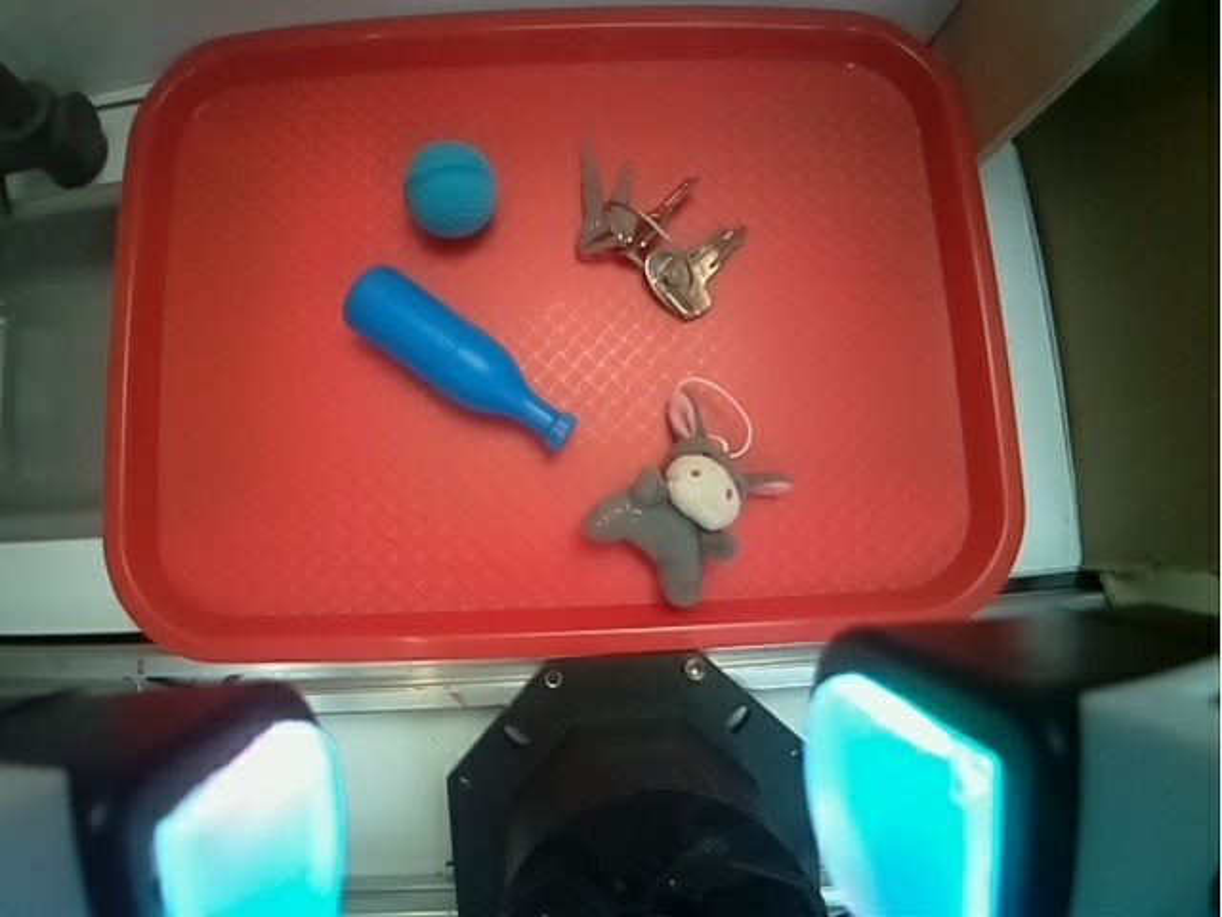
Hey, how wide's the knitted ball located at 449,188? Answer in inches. 1.5 inches
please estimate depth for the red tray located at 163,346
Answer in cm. 28.2 centimetres
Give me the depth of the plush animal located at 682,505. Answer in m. 0.238 metres
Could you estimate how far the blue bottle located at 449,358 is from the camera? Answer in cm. 25.4 centimetres
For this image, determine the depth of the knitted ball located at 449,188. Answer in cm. 25.3 centimetres
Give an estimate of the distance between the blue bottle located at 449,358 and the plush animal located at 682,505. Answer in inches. 4.3 inches
